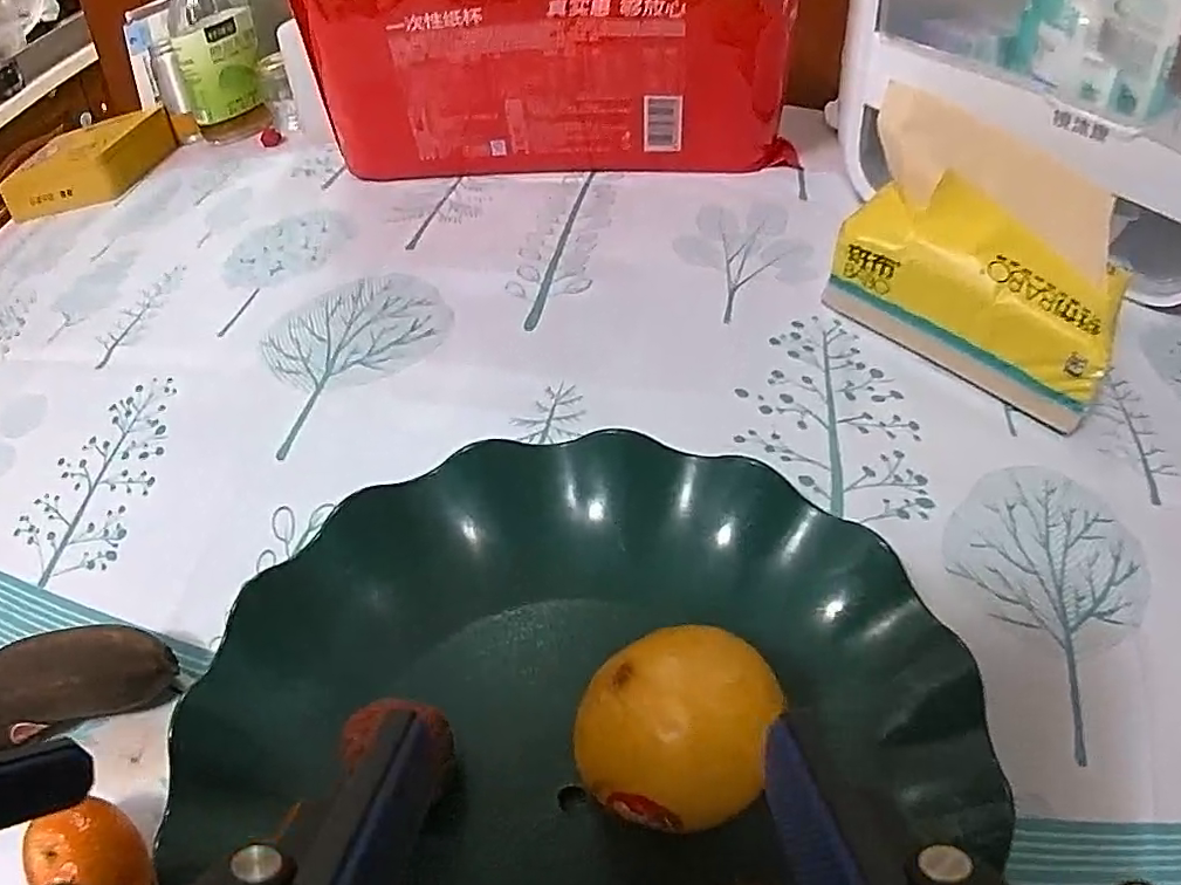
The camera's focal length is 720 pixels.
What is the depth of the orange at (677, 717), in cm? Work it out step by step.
Real span ~ 5.0 cm
Endpoints: (650, 825), (701, 625)
Span in pixels = sqrt((701 - 650)**2 + (825 - 625)**2) = 206 px
Distance from the camera = focal length * real span / span in pixels = 720 * 5.0 / 206 = 17.5 cm
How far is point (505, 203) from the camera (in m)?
0.39
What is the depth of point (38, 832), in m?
0.15
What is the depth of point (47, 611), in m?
0.24
